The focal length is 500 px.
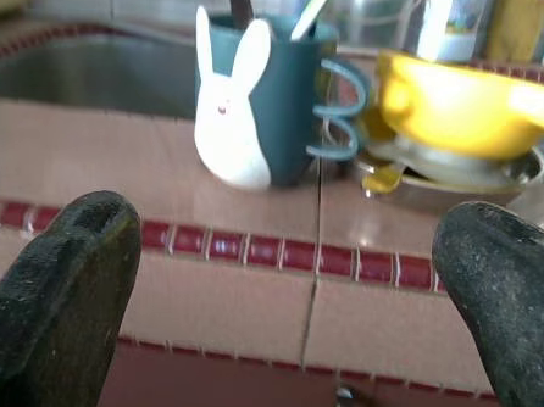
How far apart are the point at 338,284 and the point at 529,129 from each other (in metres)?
0.14

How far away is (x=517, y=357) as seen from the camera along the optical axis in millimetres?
76

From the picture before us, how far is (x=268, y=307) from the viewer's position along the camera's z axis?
267mm

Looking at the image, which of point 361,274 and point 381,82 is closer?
point 361,274

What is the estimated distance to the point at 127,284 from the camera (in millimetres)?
94

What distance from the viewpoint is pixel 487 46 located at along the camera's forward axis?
713 mm

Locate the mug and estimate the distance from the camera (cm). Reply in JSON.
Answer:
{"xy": [271, 99], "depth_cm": 26.0}

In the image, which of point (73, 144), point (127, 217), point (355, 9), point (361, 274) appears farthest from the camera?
point (355, 9)

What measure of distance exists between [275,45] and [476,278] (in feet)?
0.61

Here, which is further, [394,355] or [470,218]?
[394,355]

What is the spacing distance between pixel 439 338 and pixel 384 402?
0.483 ft

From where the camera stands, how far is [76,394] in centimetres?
7.2

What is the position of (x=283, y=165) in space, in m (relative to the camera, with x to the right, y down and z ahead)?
(0.007, -0.023, 0.286)

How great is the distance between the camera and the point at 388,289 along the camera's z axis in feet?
0.83

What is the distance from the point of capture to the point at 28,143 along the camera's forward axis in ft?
1.10

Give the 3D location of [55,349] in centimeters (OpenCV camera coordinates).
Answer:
(-2.8, 1.9, 6.3)

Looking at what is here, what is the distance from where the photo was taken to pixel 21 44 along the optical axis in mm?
591

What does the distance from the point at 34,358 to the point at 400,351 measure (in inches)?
9.61
